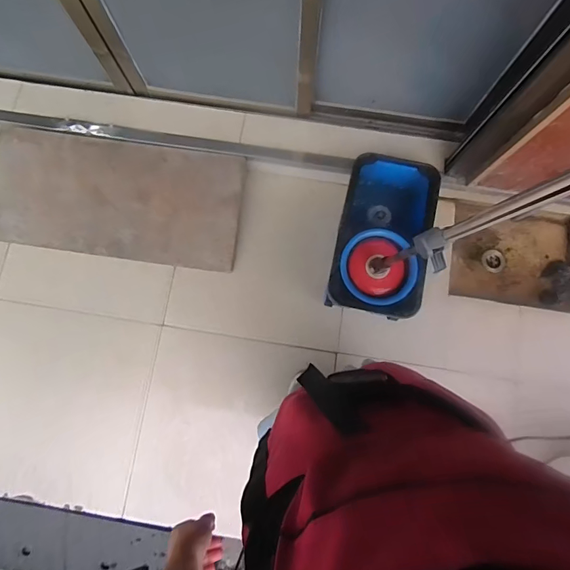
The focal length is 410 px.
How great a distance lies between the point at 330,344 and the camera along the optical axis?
130.7 cm

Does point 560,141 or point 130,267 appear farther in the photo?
point 130,267

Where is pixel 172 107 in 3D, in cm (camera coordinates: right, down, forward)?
(-37.2, -58.2, 128.9)

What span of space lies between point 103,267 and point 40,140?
18.04 inches

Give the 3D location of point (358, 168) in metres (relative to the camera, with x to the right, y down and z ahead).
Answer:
(0.216, -0.348, 1.180)

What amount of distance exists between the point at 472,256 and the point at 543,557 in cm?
134.6

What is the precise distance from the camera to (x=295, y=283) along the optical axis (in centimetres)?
136.4

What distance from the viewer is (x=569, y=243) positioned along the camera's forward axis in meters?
1.402

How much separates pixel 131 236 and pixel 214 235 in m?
0.277

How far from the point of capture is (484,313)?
52.22 inches

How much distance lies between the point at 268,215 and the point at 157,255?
40.1 centimetres

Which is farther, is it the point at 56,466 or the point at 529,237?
the point at 529,237

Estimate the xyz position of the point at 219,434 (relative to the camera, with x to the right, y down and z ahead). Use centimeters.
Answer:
(-20.2, 45.2, 127.7)

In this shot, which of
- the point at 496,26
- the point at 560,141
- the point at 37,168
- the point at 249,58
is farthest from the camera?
the point at 496,26

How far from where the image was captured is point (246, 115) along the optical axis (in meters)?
1.321

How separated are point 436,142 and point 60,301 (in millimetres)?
1371

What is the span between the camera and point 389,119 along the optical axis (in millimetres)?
1317

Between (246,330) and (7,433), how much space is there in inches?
30.41

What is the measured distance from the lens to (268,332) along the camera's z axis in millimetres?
1382

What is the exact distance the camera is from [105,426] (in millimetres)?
1277

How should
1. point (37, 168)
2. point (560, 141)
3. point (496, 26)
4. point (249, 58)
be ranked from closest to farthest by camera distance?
point (560, 141)
point (249, 58)
point (37, 168)
point (496, 26)

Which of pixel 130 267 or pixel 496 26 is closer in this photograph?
pixel 130 267

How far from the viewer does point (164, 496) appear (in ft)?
3.955
